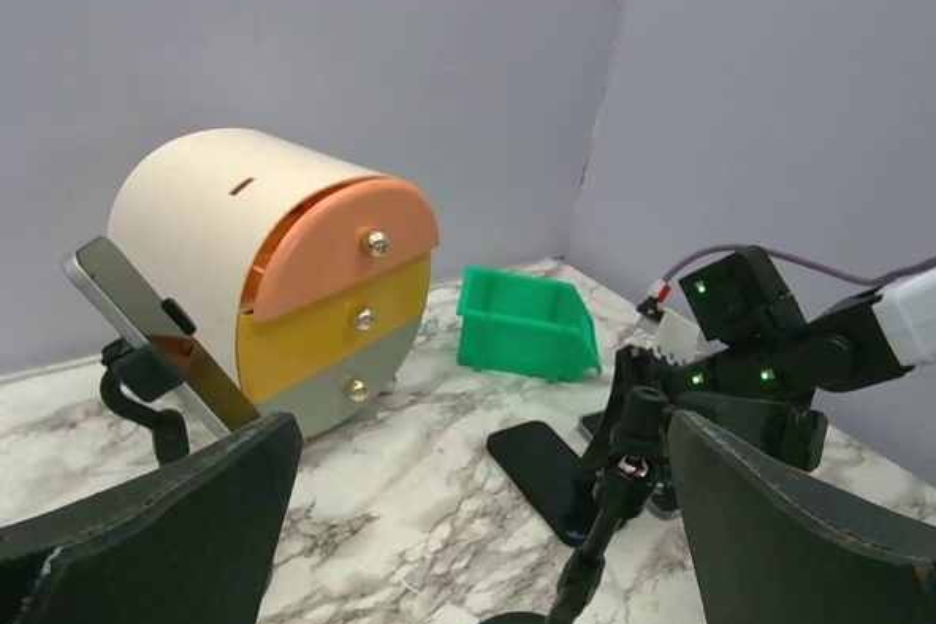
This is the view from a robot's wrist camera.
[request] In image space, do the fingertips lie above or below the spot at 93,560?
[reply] Above.
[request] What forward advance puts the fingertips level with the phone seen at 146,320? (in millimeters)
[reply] ~137 millimeters.
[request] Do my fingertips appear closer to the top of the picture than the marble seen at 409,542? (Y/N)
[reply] Y.
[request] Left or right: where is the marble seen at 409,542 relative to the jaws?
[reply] Left.
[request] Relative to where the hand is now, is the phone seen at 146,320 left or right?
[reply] Left.
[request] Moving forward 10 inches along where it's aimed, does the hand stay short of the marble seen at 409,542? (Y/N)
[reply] N.
